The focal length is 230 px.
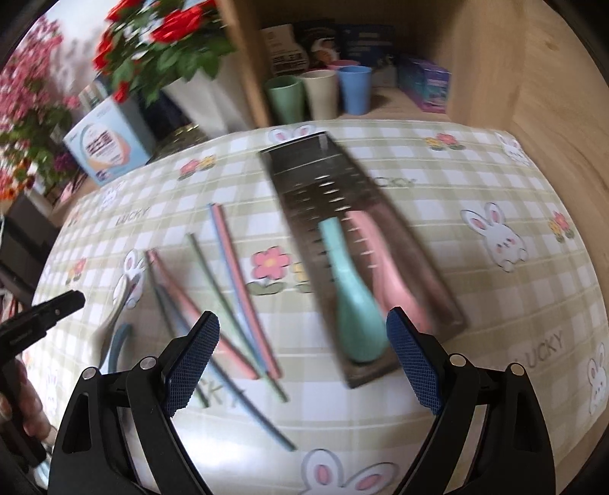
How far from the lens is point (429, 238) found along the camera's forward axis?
0.727ft

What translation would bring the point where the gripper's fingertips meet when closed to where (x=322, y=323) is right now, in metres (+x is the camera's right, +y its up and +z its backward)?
(0.018, -0.024, -0.068)

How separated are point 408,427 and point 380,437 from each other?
24 millimetres

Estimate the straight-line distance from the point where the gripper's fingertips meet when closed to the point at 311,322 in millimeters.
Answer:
74

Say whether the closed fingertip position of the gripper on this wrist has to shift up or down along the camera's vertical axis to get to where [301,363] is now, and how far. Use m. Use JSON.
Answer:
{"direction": "down", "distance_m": 0.055}

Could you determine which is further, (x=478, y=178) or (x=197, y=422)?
(x=478, y=178)

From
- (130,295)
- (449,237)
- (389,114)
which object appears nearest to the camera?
(449,237)

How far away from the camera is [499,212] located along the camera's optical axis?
8.81 inches

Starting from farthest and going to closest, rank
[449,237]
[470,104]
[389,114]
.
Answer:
[389,114] > [470,104] > [449,237]

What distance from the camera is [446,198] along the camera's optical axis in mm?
247

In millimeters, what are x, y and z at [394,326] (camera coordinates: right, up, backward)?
(45, -35, -103)

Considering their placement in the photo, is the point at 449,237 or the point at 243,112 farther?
the point at 243,112

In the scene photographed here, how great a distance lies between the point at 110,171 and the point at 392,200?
765 millimetres

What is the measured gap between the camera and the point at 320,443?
5.50 inches

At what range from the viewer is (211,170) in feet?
1.184

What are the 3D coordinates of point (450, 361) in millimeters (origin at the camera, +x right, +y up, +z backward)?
(54, -39, -66)

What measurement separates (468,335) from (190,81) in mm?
516

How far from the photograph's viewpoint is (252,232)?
0.267 metres

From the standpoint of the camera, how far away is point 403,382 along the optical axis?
15.5 centimetres

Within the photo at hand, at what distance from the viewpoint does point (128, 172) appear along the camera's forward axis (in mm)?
532

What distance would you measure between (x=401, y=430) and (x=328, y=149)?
330 millimetres

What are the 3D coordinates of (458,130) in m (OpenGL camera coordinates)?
(0.305, 0.238, -0.333)

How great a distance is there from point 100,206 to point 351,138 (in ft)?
1.908

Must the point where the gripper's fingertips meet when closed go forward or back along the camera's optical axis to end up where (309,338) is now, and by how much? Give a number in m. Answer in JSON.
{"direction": "forward", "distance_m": 0.062}

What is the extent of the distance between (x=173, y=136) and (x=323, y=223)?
2.028 feet

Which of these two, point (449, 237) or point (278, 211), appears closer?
point (449, 237)

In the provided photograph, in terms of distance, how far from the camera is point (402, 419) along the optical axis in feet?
0.454
